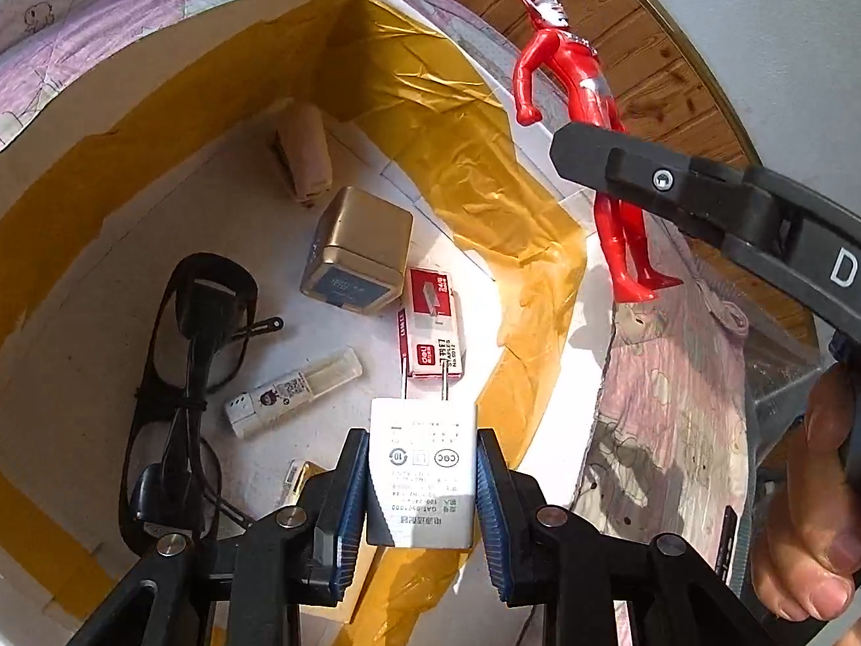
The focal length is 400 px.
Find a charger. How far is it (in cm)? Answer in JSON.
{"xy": [423, 481], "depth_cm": 10.4}
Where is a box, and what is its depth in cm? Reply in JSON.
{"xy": [171, 54], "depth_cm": 10.7}
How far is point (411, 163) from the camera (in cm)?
26.4
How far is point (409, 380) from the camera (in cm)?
25.1
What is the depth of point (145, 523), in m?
0.132
